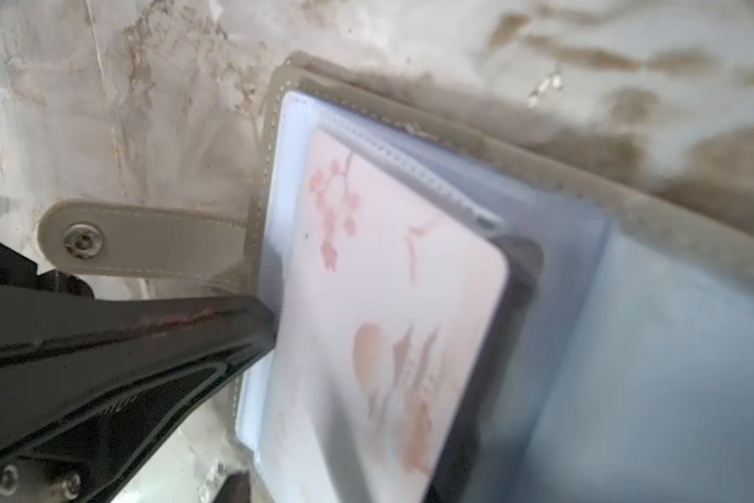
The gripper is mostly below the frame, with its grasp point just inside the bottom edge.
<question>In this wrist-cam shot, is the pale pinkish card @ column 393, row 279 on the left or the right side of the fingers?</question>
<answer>right</answer>
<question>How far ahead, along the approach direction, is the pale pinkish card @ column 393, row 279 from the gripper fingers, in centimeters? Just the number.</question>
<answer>0.8</answer>
